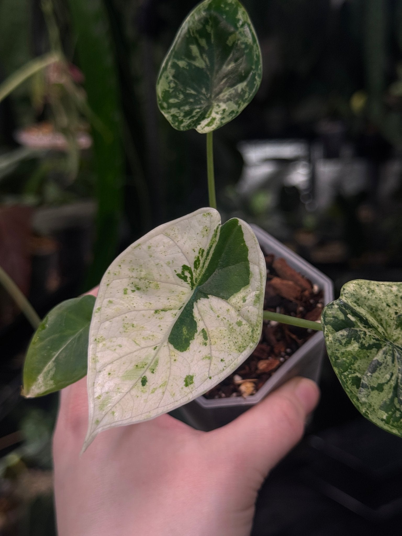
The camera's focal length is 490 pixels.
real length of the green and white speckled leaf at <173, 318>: 96 mm
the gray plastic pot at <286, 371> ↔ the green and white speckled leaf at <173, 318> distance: 80 mm
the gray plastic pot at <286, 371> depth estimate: 229 mm
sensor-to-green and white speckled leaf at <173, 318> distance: 175 mm
